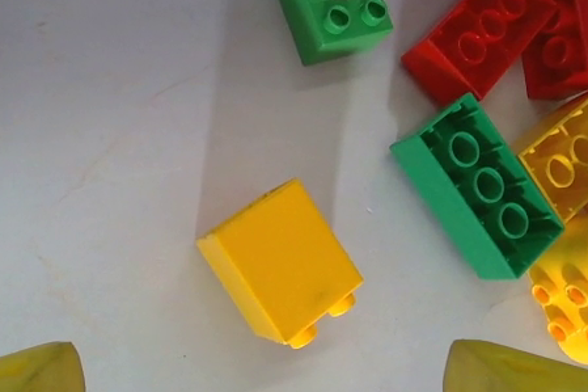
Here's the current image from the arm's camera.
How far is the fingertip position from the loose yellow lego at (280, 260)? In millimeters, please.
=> 58 millimeters.
